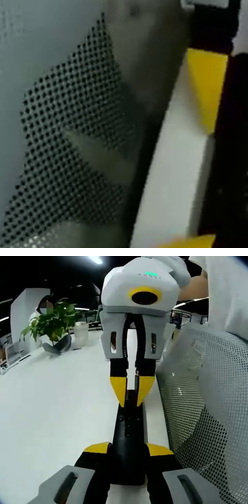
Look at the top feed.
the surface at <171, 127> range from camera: 16.4 cm
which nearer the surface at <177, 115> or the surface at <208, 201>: the surface at <208, 201>
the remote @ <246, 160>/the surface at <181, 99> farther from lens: the surface at <181, 99>
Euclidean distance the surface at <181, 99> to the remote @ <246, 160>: 6.2 cm
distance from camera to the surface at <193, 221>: 14.2 cm
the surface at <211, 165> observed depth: 13.7 cm
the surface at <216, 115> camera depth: 13.4 cm
